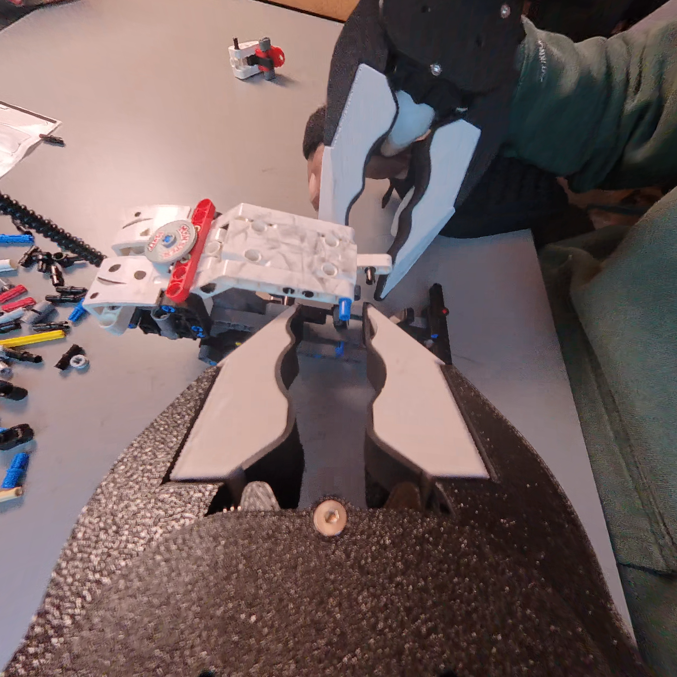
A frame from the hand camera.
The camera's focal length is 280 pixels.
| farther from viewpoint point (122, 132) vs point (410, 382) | Point (122, 132) |
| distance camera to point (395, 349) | 0.10 m |
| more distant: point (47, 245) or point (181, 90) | Point (181, 90) |
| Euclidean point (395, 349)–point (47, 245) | 0.26 m |
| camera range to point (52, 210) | 0.22 m |
